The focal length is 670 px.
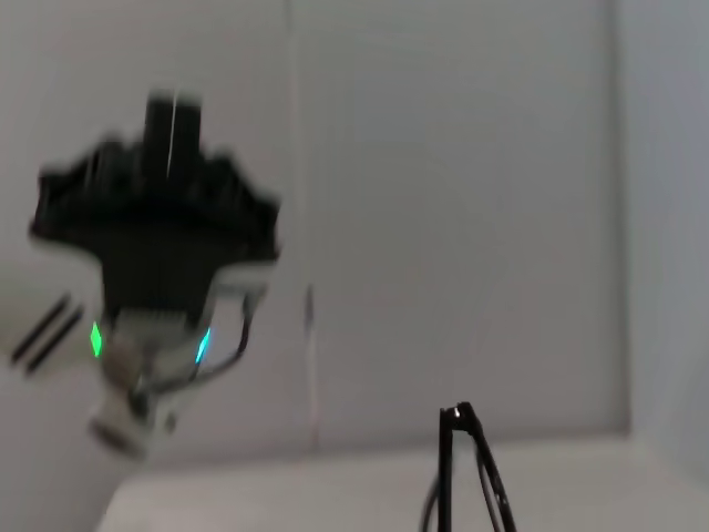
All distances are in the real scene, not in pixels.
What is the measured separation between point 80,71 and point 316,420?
46.4cm

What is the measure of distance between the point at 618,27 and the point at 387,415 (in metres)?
0.529

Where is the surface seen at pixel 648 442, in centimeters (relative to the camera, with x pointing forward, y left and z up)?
(78.9, -33.4, -20.4)

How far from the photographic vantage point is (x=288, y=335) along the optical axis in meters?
0.781

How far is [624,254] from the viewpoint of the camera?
803 millimetres

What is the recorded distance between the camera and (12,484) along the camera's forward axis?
0.757 metres

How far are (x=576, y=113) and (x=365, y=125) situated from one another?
265 mm

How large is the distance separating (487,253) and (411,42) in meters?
0.264

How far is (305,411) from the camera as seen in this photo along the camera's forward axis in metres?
0.792

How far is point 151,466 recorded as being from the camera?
78.8 centimetres

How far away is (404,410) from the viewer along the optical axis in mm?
813

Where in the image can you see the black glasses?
(445, 471)

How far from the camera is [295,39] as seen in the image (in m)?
0.757

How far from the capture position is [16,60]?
27.51 inches

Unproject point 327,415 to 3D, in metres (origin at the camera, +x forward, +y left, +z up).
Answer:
(0.797, 0.041, -0.175)
